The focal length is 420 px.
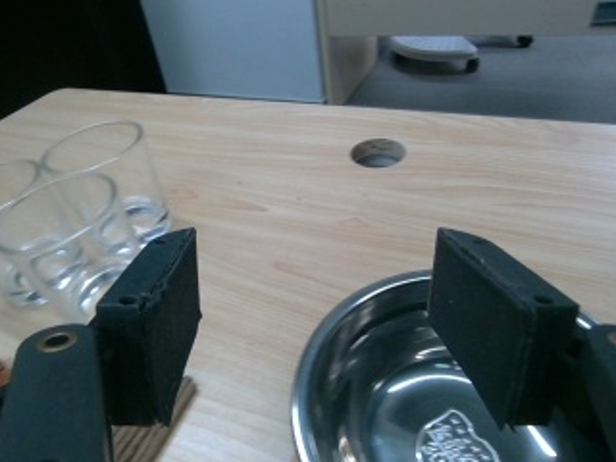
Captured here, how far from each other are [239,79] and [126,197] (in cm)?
153.3

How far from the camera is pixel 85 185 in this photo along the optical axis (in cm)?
26.1

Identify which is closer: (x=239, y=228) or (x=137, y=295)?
(x=137, y=295)

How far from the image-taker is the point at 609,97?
60.26 inches

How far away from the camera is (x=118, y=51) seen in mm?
1490

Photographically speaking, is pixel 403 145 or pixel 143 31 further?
pixel 143 31

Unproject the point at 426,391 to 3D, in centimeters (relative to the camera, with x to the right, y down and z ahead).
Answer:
(5.8, 8.0, 21.1)

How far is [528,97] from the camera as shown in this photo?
1.60 meters

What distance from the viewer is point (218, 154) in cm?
42.1

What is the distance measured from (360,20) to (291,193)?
4.164 ft

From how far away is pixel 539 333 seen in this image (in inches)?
2.74

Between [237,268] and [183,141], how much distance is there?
218mm

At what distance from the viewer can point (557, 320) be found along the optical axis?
6.9cm

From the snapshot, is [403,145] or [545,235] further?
[403,145]

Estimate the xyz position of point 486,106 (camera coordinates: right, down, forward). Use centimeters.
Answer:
(65.4, -46.0, 158.7)

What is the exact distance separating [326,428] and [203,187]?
0.26 metres

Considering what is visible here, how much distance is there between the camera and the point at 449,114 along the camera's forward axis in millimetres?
424

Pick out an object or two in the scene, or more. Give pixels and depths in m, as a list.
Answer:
- round shiny steel bowl [374, 405]: 0.208 m
